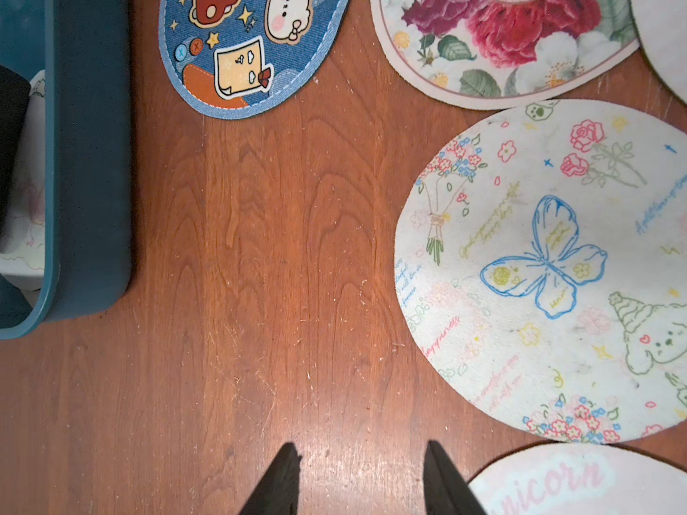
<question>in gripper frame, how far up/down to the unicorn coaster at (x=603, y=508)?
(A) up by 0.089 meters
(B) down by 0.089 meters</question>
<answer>(B)</answer>
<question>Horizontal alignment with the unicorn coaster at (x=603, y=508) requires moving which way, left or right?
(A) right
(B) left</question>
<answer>(A)</answer>
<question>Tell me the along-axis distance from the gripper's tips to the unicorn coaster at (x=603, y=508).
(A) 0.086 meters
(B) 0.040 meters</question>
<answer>(B)</answer>
